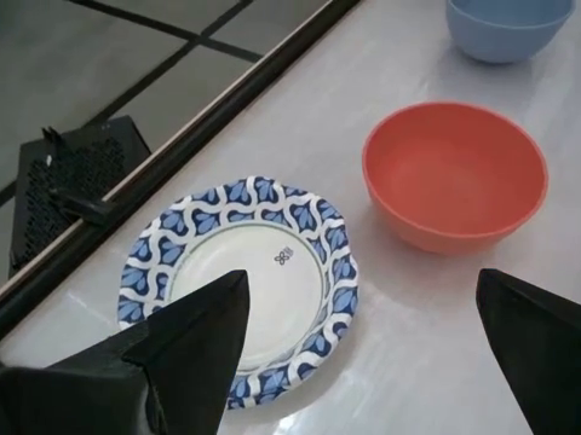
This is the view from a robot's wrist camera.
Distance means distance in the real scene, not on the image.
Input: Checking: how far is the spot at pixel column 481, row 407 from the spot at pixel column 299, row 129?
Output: It's about 33.1 centimeters.
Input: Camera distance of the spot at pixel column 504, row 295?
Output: 8.8 centimeters or so.
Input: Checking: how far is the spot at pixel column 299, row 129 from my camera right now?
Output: The camera is 45.9 centimeters from the spot at pixel column 299, row 129.
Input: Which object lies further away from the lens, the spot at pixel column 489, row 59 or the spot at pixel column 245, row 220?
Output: The spot at pixel column 489, row 59 lies farther out.
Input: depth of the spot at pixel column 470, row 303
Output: 31.8 centimeters, roughly.
